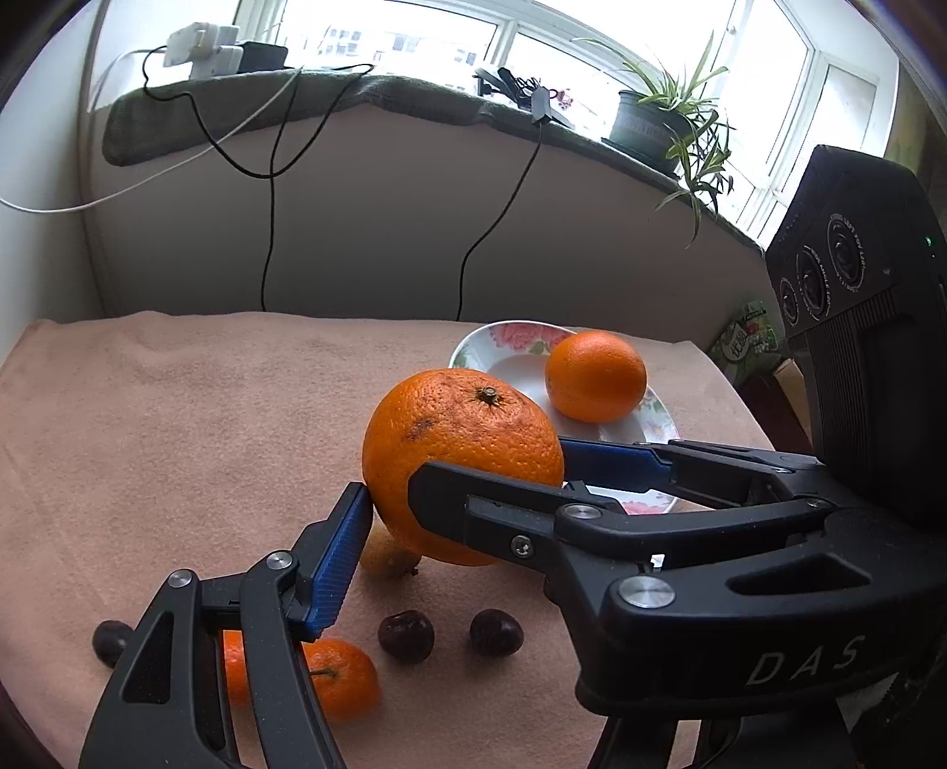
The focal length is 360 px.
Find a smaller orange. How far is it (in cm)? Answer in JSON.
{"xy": [596, 377], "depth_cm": 22.1}
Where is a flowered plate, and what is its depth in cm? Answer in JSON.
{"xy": [511, 351], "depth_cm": 26.9}
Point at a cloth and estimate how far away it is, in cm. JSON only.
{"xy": [163, 444], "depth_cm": 15.5}
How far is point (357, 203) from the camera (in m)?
0.330
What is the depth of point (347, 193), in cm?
31.8
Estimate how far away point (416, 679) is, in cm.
12.2
